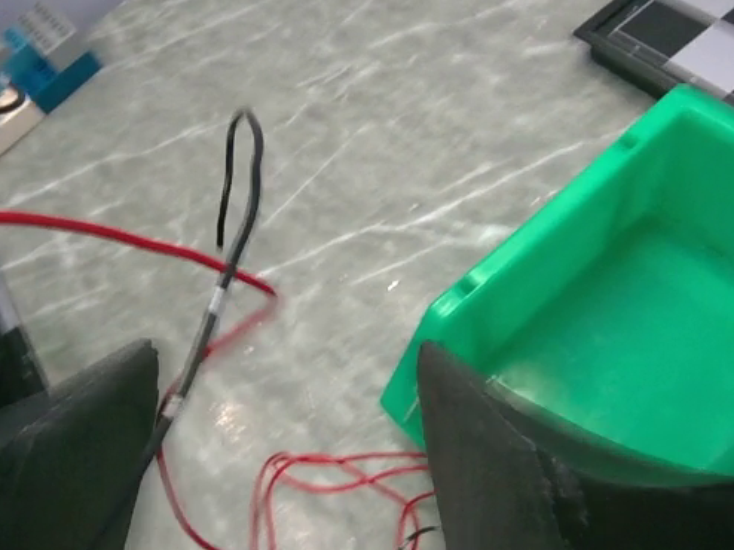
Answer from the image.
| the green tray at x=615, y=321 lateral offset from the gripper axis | 15cm to the right. |
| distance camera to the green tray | 28cm. |
